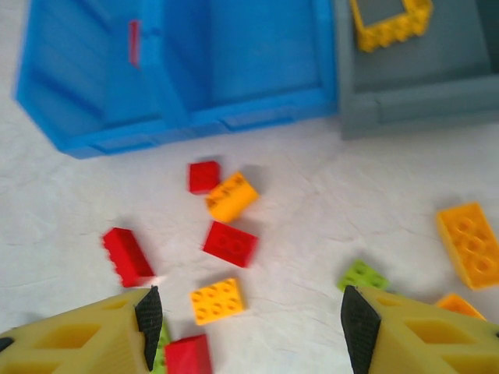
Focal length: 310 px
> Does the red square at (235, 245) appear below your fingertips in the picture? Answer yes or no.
no
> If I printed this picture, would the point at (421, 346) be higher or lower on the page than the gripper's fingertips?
lower
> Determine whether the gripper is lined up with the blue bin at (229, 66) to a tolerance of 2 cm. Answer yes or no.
no
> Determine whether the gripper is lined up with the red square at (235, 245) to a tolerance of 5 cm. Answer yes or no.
no
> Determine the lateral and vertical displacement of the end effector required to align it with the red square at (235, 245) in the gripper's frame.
left: 13 mm, down: 106 mm
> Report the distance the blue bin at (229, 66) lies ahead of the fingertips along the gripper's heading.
326 mm
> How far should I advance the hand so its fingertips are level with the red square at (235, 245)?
171 mm
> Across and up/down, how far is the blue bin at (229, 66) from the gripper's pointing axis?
left: 23 mm, up: 41 mm
